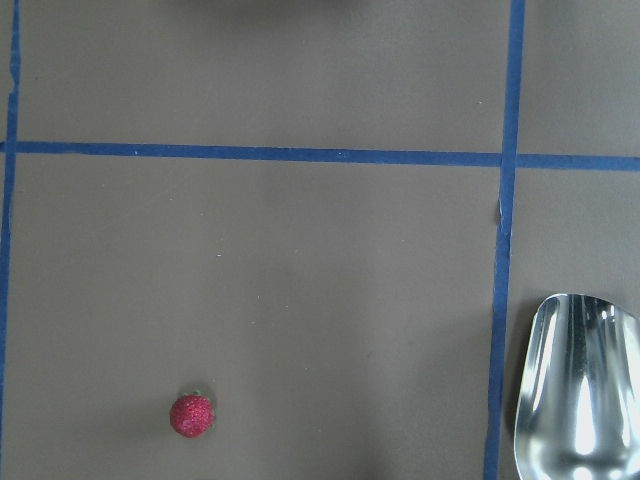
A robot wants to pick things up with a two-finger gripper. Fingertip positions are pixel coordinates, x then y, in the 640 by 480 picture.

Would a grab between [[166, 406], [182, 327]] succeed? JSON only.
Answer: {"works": false, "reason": "slips"}

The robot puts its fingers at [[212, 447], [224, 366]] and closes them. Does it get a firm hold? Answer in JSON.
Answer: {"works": false, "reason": "slips"}

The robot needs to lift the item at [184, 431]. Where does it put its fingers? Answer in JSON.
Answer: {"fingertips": [[173, 385], [218, 436]]}

